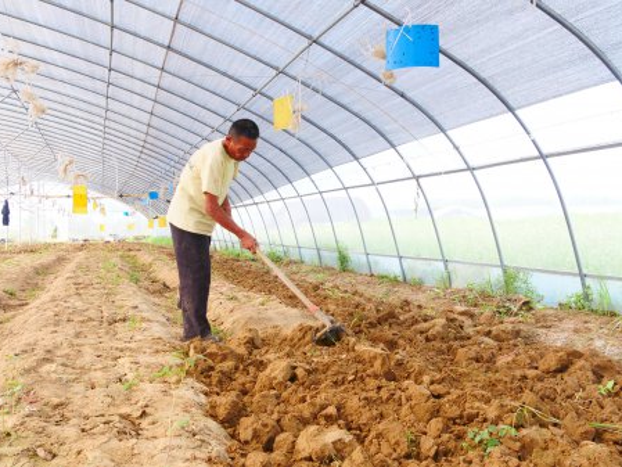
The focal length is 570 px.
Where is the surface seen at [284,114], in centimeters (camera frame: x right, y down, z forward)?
(-33, -152, 724)

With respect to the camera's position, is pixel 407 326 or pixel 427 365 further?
pixel 407 326

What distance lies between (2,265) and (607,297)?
505 inches

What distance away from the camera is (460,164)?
9.63 meters

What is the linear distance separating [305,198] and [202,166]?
13066mm

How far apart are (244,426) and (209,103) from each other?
11110 millimetres

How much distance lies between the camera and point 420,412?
9.73 ft

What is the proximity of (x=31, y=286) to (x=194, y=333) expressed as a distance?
755 cm

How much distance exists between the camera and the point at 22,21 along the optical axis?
1072 cm

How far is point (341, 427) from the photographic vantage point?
9.58ft

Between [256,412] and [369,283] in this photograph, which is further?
[369,283]

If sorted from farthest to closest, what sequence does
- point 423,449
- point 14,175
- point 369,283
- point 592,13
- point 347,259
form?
point 14,175
point 347,259
point 369,283
point 592,13
point 423,449

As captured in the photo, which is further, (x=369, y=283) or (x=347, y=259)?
(x=347, y=259)

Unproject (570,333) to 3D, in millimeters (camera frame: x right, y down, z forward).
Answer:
(2922, 1126, 6247)

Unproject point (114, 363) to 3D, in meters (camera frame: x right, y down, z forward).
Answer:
(-1.42, 0.94, 4.17)

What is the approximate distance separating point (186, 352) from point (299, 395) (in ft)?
4.85

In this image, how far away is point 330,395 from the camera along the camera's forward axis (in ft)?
10.9

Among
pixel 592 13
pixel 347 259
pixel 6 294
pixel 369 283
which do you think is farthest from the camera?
pixel 347 259

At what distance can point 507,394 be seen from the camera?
3.44 metres

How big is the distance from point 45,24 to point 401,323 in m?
8.82

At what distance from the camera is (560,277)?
327 inches

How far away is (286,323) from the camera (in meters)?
5.63

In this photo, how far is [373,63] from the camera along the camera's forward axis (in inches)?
326
